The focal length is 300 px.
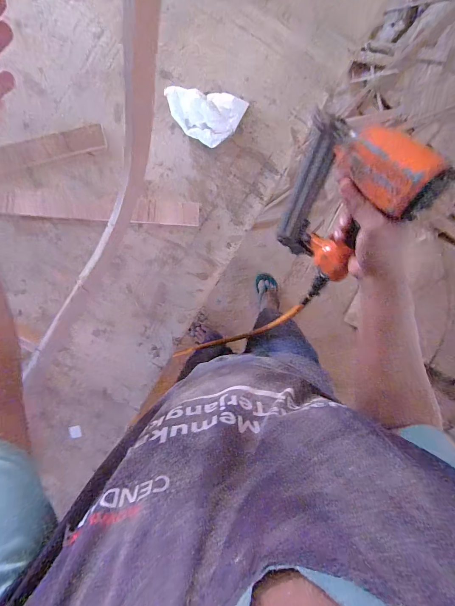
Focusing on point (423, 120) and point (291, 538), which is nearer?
point (291, 538)

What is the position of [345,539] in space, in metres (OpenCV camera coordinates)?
(0.068, 0.138, 0.173)

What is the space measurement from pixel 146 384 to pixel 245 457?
0.483 metres

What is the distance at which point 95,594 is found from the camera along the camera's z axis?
6.75 inches

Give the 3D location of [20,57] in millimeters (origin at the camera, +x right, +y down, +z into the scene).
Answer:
(-438, -519, 629)

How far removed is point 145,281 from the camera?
66.4 cm

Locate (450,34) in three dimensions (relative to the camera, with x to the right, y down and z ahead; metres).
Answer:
(1.080, -1.304, 1.446)

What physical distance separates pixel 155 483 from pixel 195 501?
0.041 meters

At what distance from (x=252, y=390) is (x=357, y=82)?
5.845ft

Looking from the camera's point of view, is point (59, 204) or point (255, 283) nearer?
point (59, 204)

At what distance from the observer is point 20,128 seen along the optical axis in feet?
2.088

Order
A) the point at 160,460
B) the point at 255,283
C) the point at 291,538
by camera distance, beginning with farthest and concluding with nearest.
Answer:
the point at 255,283, the point at 160,460, the point at 291,538

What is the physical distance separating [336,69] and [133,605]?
0.909 metres

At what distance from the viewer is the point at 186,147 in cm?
66.0

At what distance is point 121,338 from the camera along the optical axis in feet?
2.151

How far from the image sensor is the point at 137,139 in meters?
0.652

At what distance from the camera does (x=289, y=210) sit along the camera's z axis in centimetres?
46.4

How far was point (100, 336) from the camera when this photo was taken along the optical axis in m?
0.650

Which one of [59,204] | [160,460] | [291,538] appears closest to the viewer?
[291,538]

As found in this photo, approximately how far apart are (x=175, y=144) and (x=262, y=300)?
33.77 inches

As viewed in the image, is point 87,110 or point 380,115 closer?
point 87,110

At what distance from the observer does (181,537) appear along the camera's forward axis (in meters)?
0.190

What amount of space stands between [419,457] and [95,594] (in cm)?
23.8
